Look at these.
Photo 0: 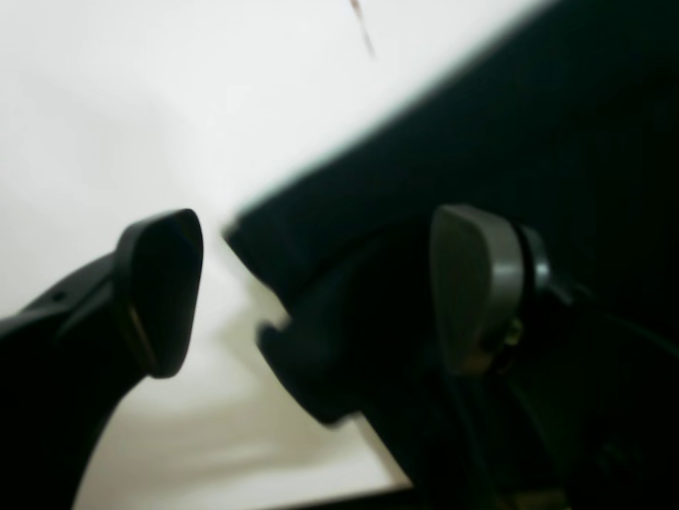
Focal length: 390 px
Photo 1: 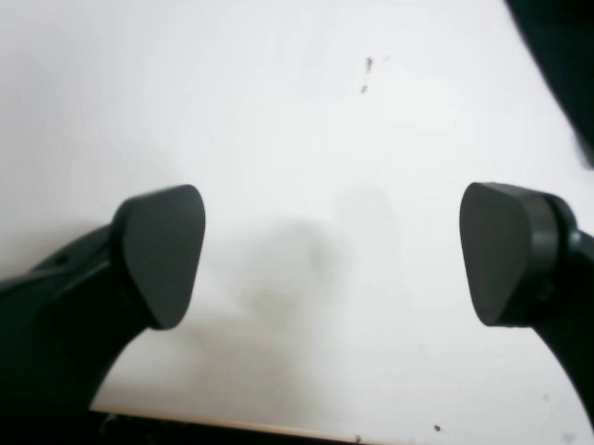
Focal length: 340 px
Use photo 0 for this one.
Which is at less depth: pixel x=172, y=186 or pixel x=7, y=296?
pixel x=172, y=186
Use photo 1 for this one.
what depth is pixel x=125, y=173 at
19.9 cm
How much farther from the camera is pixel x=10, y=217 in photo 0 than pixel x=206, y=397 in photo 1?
5.3 cm
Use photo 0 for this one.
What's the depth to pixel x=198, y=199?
17.3 cm
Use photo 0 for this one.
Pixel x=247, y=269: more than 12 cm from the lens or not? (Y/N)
Y
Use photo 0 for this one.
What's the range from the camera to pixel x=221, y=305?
18.4 cm
